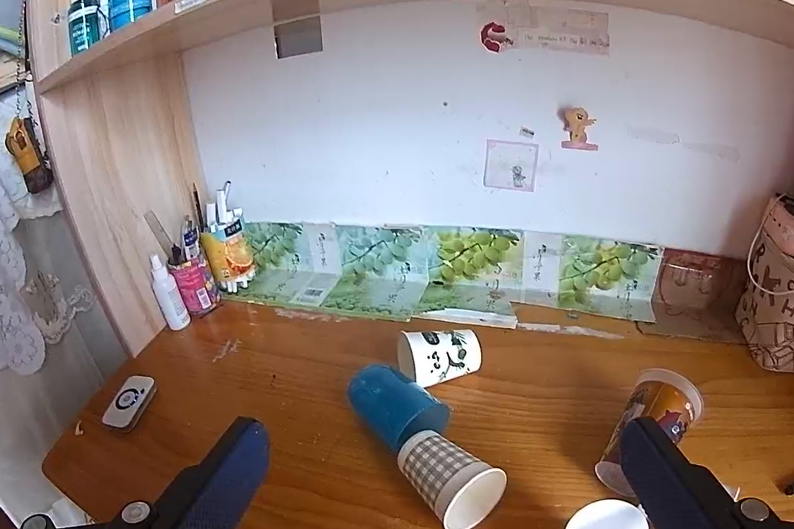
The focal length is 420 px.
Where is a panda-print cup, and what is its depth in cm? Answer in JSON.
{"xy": [439, 358], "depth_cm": 46.8}
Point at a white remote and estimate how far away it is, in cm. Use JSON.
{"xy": [126, 401], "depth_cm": 45.0}
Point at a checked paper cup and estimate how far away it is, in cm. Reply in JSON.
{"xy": [448, 476], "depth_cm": 32.9}
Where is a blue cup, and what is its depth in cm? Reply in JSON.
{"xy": [395, 405], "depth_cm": 40.4}
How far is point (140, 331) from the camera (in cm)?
56.5
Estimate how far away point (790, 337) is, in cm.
43.2
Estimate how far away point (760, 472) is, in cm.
34.5
